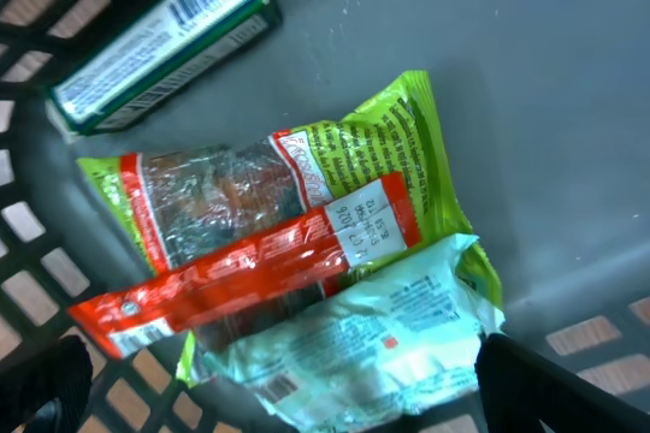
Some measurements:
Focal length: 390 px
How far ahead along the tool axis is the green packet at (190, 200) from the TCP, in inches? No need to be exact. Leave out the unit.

3

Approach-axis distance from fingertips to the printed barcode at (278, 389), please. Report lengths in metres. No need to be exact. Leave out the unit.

0.05

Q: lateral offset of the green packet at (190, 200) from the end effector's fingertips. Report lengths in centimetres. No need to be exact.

4 left

